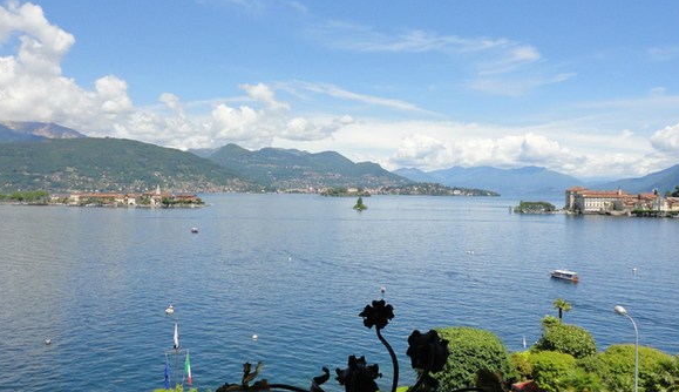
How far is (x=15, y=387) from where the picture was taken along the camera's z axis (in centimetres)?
2504

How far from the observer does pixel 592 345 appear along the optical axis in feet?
84.5

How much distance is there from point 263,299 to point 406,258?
1096 inches

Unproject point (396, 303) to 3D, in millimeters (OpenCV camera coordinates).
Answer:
(4978, 9314, 41776)

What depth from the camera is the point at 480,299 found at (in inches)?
1719

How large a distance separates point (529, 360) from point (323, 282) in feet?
95.5

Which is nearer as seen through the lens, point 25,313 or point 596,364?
point 596,364

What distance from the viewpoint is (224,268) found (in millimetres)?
57950

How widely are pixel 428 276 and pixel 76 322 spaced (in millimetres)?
34260

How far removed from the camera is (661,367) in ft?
66.3

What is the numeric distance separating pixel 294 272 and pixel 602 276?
3614cm

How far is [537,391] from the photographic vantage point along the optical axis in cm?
288

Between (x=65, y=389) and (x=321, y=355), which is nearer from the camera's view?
(x=65, y=389)

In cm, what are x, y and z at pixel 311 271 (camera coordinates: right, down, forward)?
(-327, 893, 5698)

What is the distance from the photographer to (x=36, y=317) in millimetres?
36543

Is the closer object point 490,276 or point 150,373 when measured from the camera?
point 150,373

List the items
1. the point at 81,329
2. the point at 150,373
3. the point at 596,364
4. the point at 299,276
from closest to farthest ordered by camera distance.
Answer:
the point at 596,364 < the point at 150,373 < the point at 81,329 < the point at 299,276

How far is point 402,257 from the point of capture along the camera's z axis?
6684 cm

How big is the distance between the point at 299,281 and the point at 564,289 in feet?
89.2

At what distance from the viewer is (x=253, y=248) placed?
74863mm

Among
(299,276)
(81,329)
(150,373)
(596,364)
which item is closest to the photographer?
(596,364)

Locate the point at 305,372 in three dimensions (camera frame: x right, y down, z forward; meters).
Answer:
(-1.89, 9.88, 27.03)

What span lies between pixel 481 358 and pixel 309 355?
11.1 m
